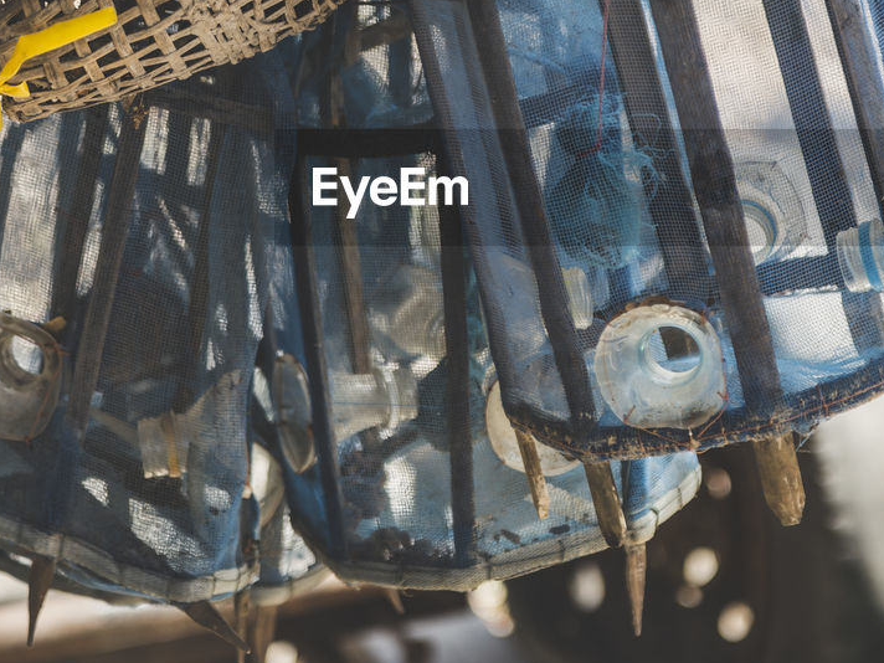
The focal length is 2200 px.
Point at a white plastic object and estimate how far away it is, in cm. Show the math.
Location: (661, 366)
Edge pixels: (604, 329), (723, 406)
Apparent size = √((723 - 604)² + (406 - 329)²) = 142 px
Real size ≈ 6.1 cm
Depth = focal length · real size / apparent size = 2200 · 6.1 / 142 = 94.5 cm
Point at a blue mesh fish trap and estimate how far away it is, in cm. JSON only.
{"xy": [66, 323], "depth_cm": 107.4}
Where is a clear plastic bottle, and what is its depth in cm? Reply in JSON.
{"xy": [879, 257], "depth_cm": 96.5}
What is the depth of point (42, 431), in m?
1.074
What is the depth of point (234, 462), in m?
1.063
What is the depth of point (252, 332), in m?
1.062
